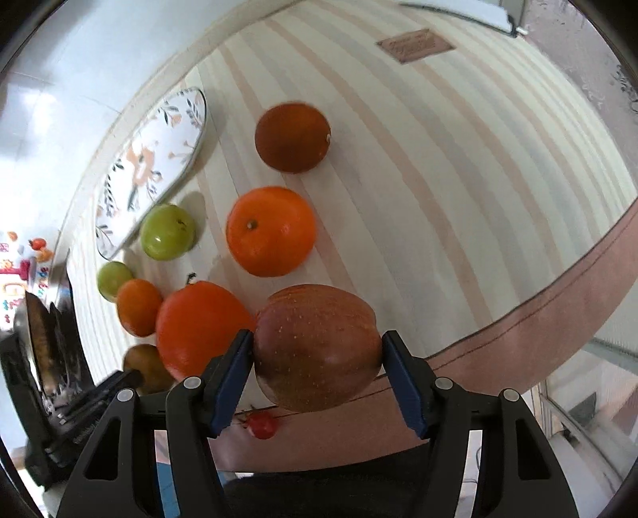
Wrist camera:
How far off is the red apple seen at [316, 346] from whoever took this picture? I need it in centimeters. I'd estimate 8.5 centimeters.
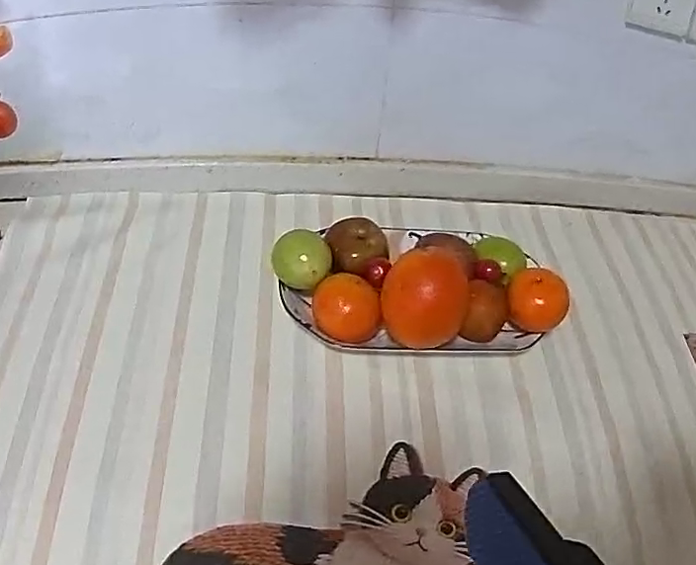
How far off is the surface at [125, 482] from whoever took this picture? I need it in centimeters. I'd estimate 44.3 centimeters.
